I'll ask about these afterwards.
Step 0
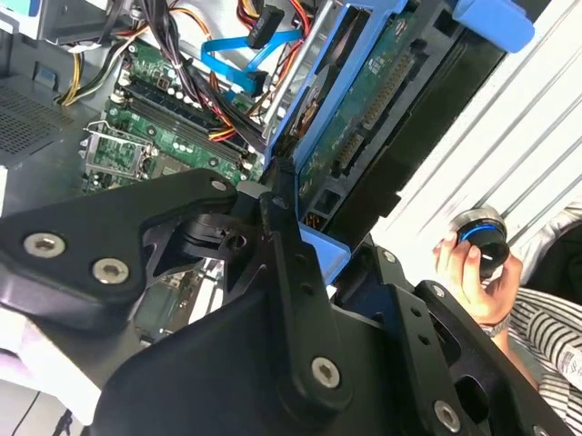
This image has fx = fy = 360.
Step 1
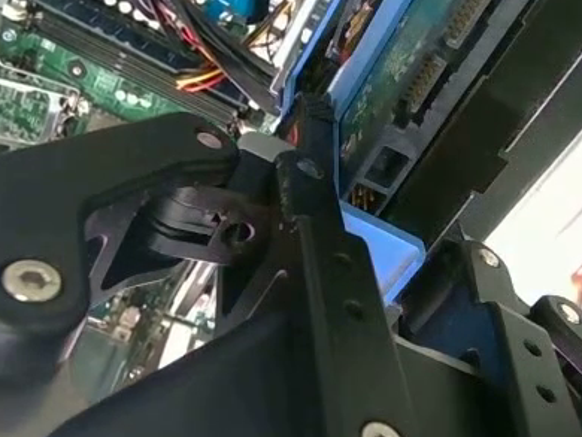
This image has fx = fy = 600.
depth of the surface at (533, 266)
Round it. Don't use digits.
forty-five centimetres

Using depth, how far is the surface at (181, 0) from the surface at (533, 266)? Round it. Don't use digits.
thirty-three centimetres

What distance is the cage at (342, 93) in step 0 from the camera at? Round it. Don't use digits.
thirteen centimetres

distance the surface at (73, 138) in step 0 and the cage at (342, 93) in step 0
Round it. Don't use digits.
thirty-three centimetres

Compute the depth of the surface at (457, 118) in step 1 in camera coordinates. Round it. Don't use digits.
twelve centimetres

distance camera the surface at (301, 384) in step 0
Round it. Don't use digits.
six centimetres

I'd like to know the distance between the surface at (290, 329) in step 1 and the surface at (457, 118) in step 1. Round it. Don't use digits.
six centimetres

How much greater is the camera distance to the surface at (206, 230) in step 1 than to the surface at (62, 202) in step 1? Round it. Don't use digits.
three centimetres

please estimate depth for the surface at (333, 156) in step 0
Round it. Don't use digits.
twelve centimetres

